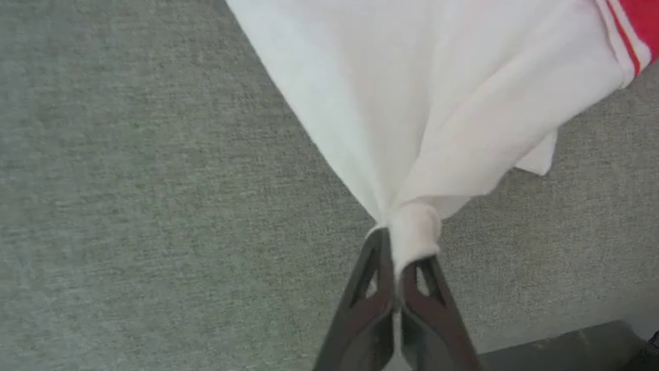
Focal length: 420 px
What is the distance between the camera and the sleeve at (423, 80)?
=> It's 131mm away.
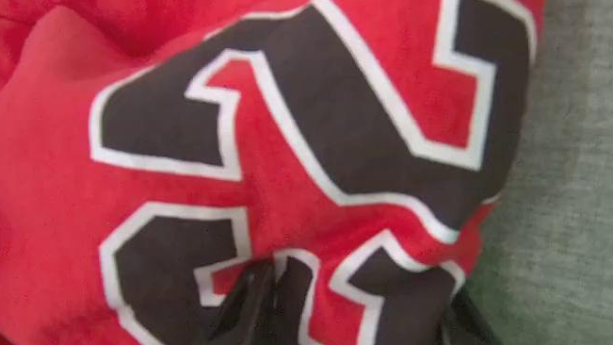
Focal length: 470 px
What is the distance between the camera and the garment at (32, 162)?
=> It's 108mm away.
